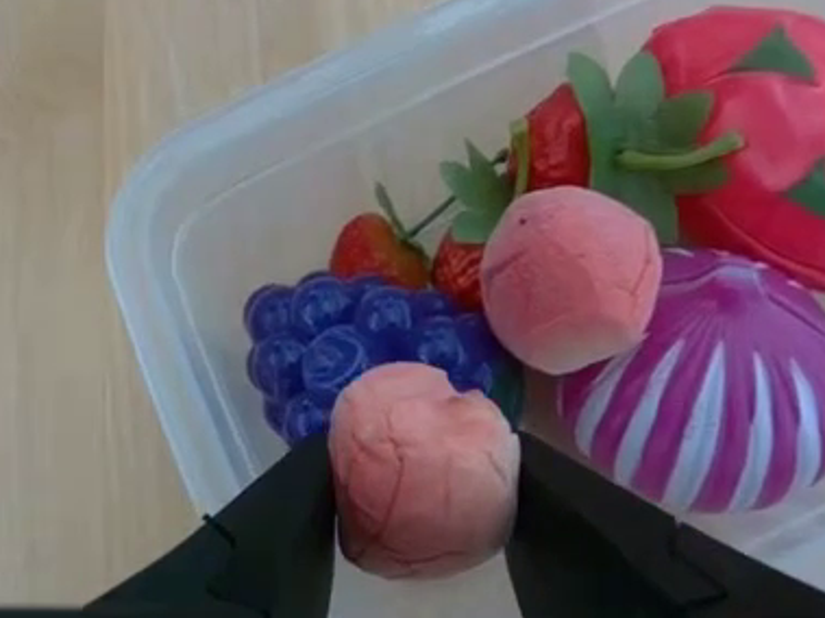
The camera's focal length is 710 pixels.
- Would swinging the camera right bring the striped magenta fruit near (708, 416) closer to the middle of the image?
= yes
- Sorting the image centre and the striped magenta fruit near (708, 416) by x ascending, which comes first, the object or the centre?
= the centre
